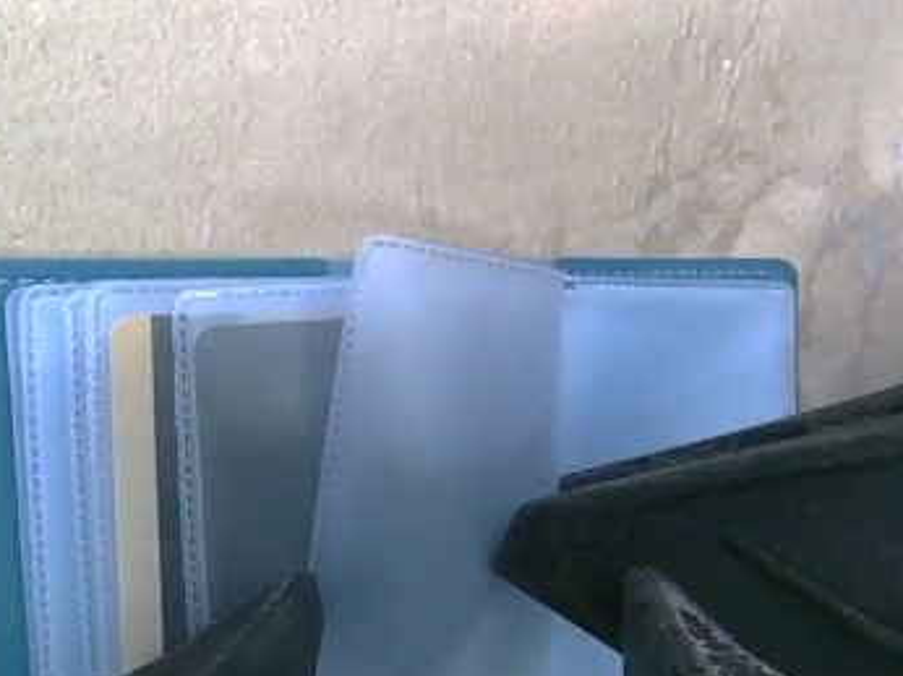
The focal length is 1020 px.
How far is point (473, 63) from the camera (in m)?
0.170
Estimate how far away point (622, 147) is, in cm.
18.7
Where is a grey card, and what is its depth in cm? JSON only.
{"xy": [262, 374], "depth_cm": 15.1}
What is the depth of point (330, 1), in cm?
15.7
